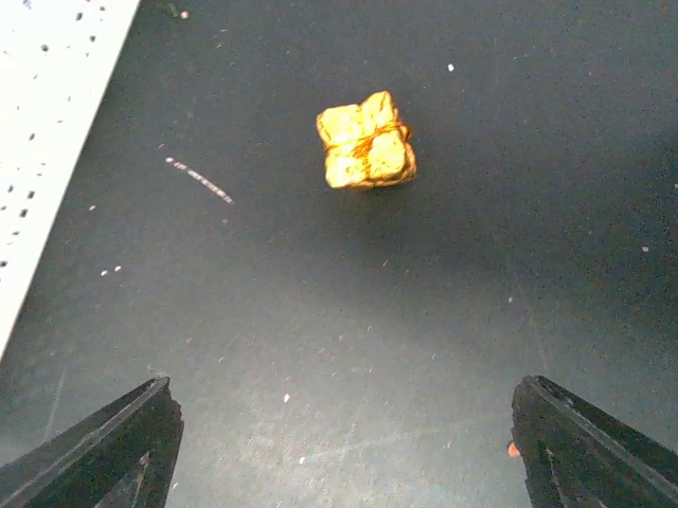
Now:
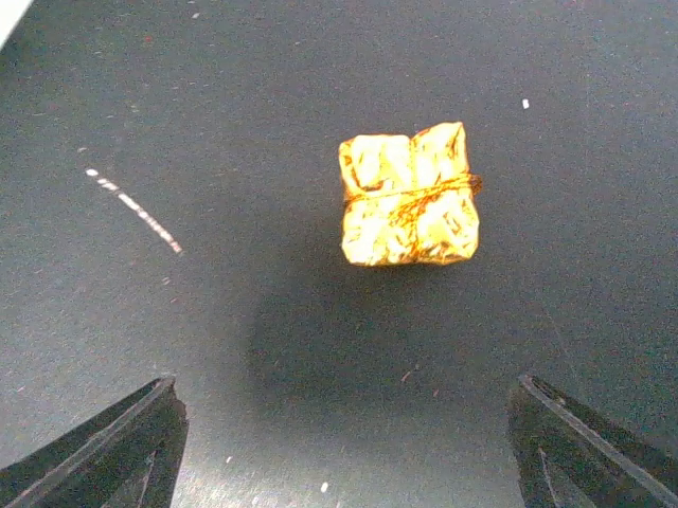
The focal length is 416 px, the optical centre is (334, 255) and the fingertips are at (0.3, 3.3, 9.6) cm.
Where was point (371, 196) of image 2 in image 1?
[338, 144]
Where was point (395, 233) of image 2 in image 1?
[354, 164]
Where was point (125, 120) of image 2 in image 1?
[185, 122]
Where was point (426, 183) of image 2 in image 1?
[369, 131]
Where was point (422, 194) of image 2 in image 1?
[368, 138]
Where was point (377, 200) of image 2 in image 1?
[342, 146]
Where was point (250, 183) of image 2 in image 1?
[271, 151]
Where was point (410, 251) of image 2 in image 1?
[365, 173]
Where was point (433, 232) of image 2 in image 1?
[377, 160]
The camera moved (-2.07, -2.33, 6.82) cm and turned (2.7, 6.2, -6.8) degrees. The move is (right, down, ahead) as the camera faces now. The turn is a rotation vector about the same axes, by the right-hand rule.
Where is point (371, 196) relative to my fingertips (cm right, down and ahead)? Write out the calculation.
In image 1: (338, 144)
Lens distortion: small
With the camera's turn undone = (338, 144) rotated by (-2.7, -6.2, 6.8) degrees = (305, 163)
Shift in x = 305 - 371 = -66 px
Pixels from centre = 305 - 334 = -29 px
Depth = (focal length × move right - pixels from centre × move ahead) / shift = (416 × (-2.07) - (-29) × 6.82) / (-66) = (-861.12 - (-197.78)) / (-66) = -663.34 / (-66) = 10.1 cm
Right of the camera = (x - centre x) × depth / focal length = (371 - 334) × 10.1 / 416 = 0.9 cm
Down from the camera = (y - centre y) × depth / focal length = (196 - 255) × 10.1 / 416 = -1.4 cm
From the fingertips = (right, down, depth) - fingertips = (0.9, -1.4, 10.1) - (0.3, 3.3, 9.6) = (0.6, -4.7, 0.5) cm
Between the fingers? no
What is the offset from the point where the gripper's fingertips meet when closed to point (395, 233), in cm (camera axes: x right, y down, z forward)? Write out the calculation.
In image 1: (354, 164)
Lens distortion: small
With the camera's turn undone = (354, 164) rotated by (-2.7, -6.2, 6.8) degrees = (318, 185)
Shift in x = 318 - 395 = -77 px
Pixels from centre = 318 - 334 = -16 px
Depth = (focal length × move right - pixels from centre × move ahead) / shift = (416 × (-2.07) - (-16) × 6.82) / (-77) = (-861.12 - (-109.12)) / (-77) = -752 / (-77) = 9.8 cm
Right of the camera = (x - centre x) × depth / focal length = (395 - 334) × 9.8 / 416 = 1.4 cm
Down from the camera = (y - centre y) × depth / focal length = (233 - 255) × 9.8 / 416 = -0.5 cm
From the fingertips = (right, down, depth) - fingertips = (1.4, -0.5, 9.8) - (0.3, 3.3, 9.6) = (1.1, -3.8, 0.2) cm
Between the fingers? no
